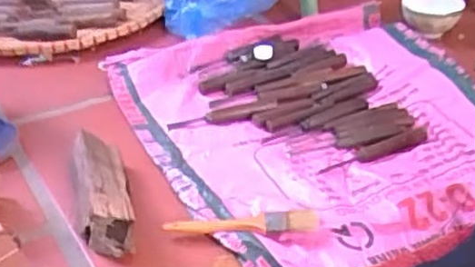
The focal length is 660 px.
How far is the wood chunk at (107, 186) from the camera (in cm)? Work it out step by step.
Opposite edges: (98, 137), (109, 257)
Physical size: about 14.6 cm
Size in pixels = sqrt((109 - 98)^2 + (257 - 137)^2) = 121 px
Distance from the camera = focal length * physical size / size in pixels = 660 * 14.6 / 121 = 79.6 cm
